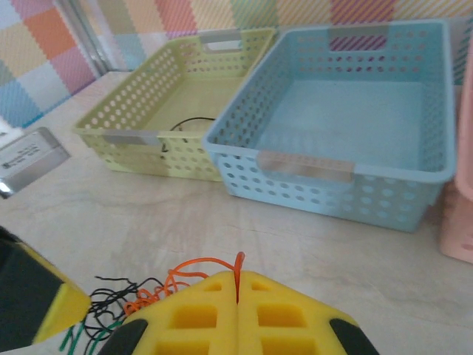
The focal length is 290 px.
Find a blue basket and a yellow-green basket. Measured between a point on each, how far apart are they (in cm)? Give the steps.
Blue basket: pixel (337, 129), depth ≈ 37.9 cm
Yellow-green basket: pixel (191, 78), depth ≈ 58.2 cm
Offset across the image ≈ 26.0 cm
Depth offset = 58.2 − 37.9 = 20.3 cm
Straight-line distance = √(offset across the image² + depth offset²) = √(26.0² + 20.3²) = 33.0 cm
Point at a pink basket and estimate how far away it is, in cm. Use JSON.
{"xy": [457, 228], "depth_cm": 20.9}
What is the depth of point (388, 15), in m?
0.409
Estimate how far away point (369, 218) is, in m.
0.264
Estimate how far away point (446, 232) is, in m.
0.225
